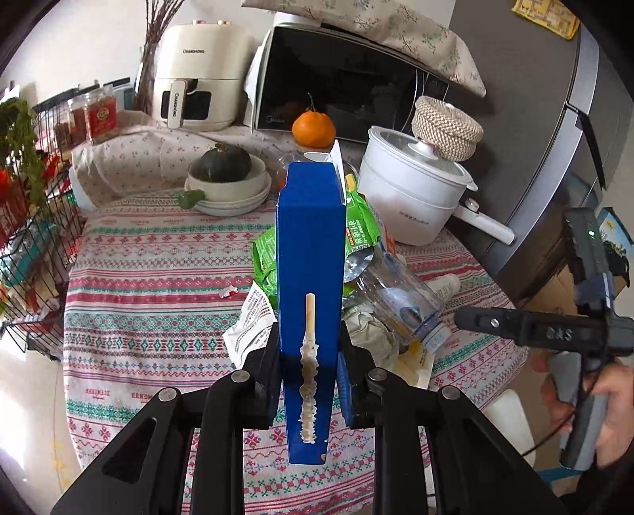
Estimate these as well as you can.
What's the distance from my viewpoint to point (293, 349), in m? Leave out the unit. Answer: 0.091
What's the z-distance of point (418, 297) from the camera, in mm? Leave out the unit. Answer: 214
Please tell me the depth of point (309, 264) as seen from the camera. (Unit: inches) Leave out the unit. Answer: 3.1
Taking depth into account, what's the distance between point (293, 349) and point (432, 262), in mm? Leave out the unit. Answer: 443
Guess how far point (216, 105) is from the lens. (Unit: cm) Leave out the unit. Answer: 44.1
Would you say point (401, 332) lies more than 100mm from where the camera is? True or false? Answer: true
